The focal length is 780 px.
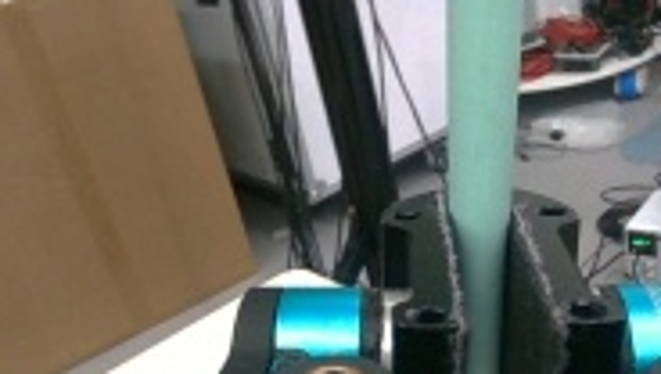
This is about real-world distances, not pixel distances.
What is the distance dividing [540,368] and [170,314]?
2.073m

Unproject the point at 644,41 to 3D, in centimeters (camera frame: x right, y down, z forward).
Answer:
(120.6, -55.7, 293.3)

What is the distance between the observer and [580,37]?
2.822 metres

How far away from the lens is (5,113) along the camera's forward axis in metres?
1.795

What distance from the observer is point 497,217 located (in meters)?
0.092

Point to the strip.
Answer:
(486, 12)

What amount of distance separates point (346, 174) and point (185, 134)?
2.006 feet

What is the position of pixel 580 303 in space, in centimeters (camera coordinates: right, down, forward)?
(2.5, 1.2, 7.5)

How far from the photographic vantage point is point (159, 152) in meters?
1.998

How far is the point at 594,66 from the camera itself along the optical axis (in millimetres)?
2798

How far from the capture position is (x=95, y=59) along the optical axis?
1.875 meters

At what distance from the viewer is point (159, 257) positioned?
2.040 meters

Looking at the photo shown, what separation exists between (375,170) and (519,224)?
4.816 ft

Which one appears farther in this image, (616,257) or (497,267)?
(616,257)

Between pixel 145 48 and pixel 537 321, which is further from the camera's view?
pixel 145 48

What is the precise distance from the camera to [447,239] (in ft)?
0.308

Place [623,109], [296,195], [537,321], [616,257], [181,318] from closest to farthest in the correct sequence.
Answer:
[537,321] < [296,195] < [616,257] < [181,318] < [623,109]

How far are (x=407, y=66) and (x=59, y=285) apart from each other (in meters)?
1.143
